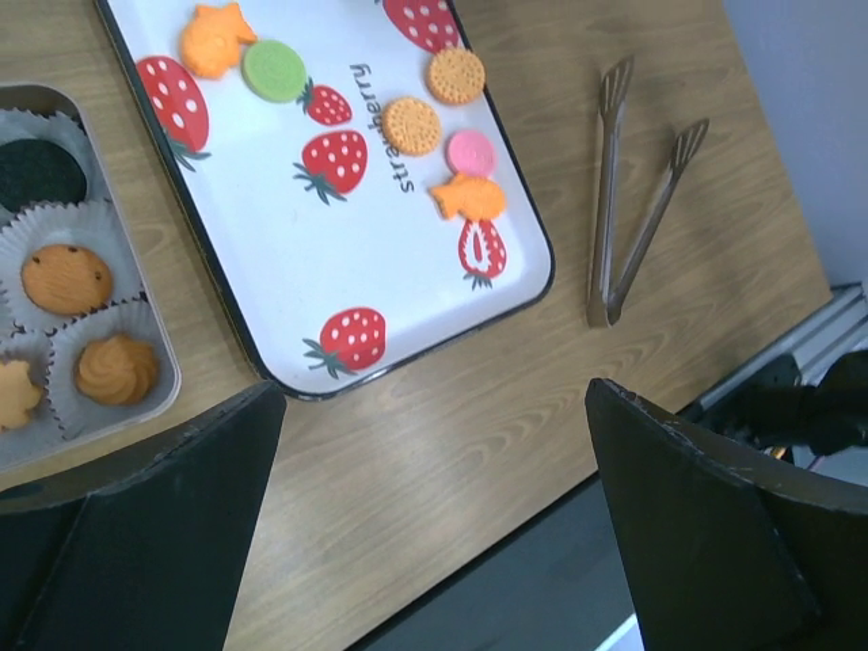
Input: If I poke the left side of the orange swirl, as seen in the image, does it move closer to the green disc at (273, 68)?
Output: Yes.
Input: Would you need to add to the green disc at (273, 68)'s x-coordinate to reach the centre's x?
Output: Yes.
Input: If the photo were flipped horizontally, which side would the orange swirl be on, left or right?
Output: Right.
